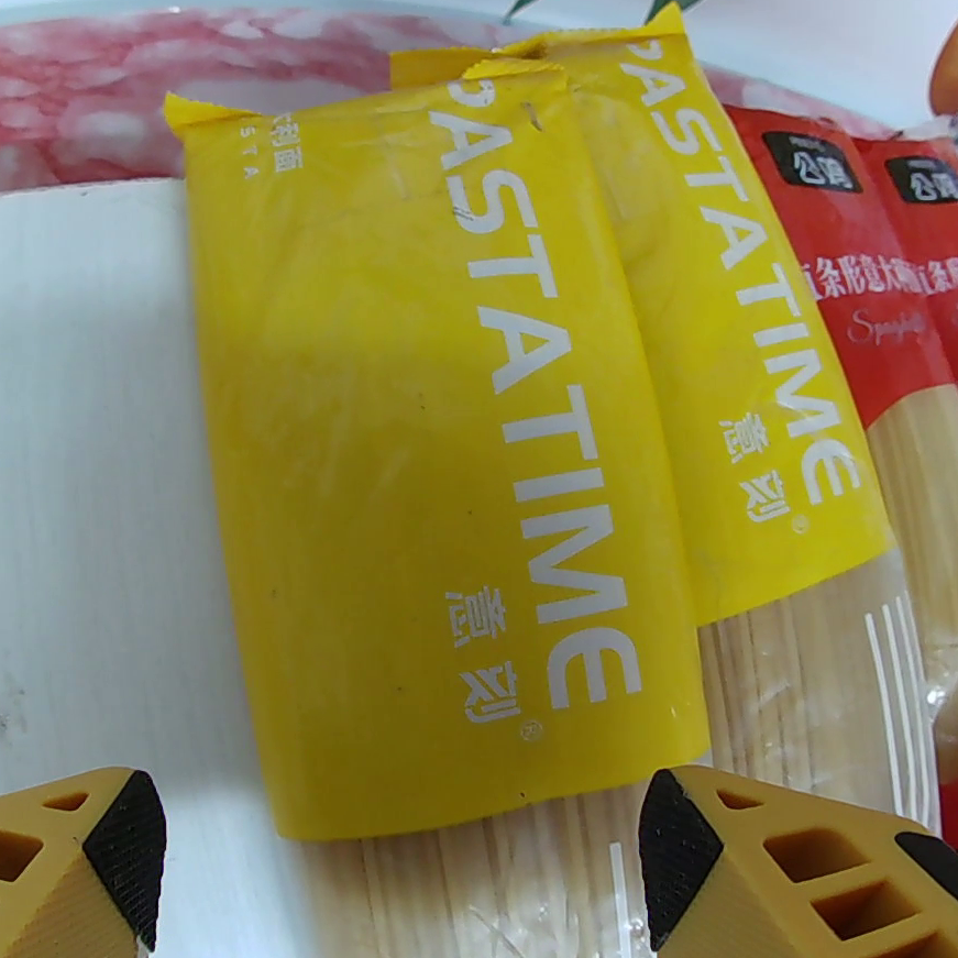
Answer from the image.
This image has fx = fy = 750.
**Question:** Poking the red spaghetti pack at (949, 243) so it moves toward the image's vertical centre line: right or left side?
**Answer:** right

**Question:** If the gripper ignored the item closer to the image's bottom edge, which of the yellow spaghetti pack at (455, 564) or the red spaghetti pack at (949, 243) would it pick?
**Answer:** the red spaghetti pack

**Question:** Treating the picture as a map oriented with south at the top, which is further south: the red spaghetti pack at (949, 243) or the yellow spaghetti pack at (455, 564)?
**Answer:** the red spaghetti pack

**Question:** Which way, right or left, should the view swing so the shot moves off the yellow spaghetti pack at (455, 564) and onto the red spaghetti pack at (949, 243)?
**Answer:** right

